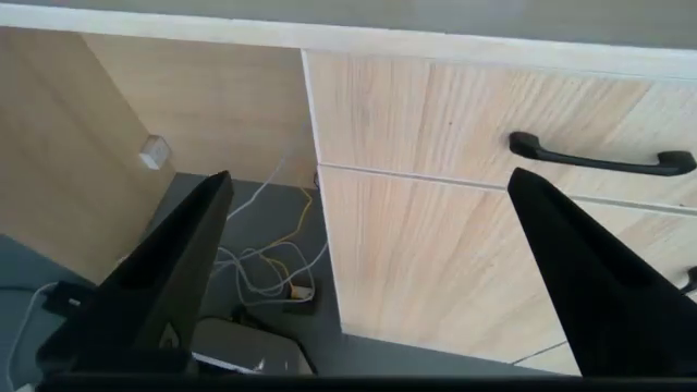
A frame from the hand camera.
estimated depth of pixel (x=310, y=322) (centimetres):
110.2
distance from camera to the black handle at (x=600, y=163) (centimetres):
27.7
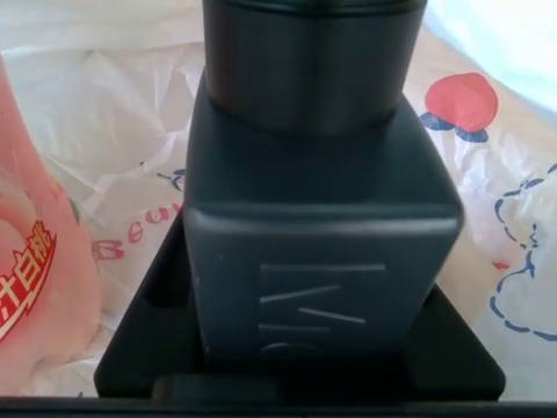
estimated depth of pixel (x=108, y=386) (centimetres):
6.4
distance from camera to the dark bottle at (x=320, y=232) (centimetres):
5.0
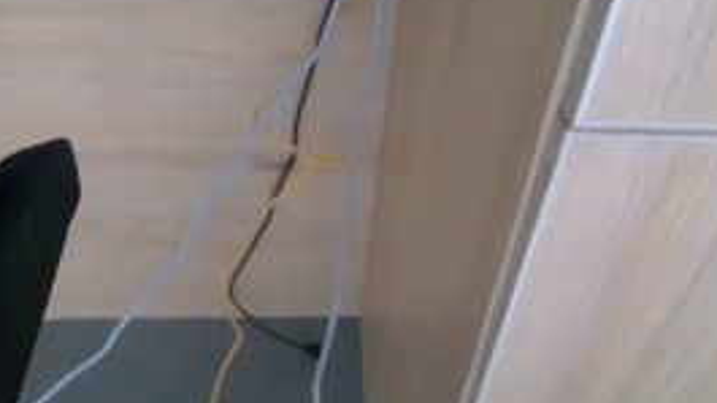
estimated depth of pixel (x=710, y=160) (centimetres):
43.5
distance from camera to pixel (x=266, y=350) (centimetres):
125.7
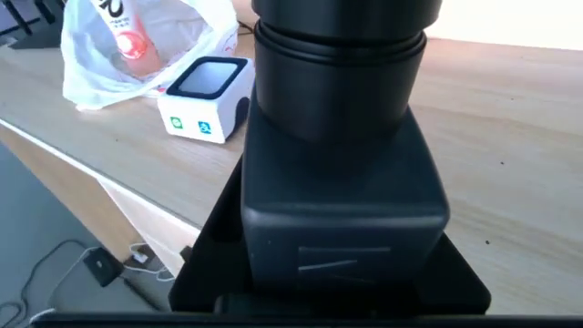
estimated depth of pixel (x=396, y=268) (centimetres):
6.4
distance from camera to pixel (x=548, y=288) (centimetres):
21.9
